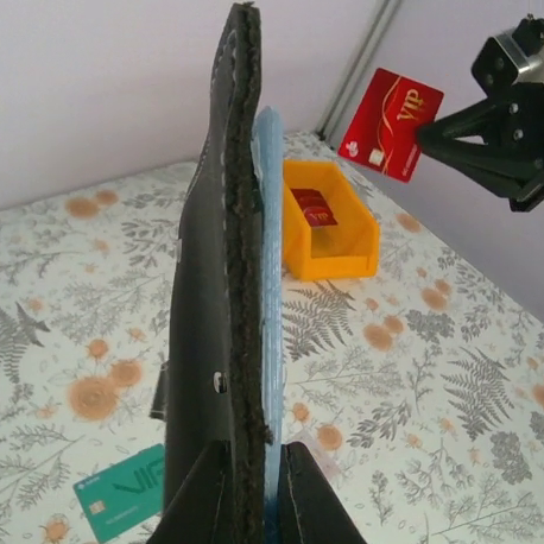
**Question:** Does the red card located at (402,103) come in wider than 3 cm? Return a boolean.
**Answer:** true

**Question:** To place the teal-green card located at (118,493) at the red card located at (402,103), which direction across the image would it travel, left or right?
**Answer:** right

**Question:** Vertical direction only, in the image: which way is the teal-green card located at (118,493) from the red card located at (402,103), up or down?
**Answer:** down

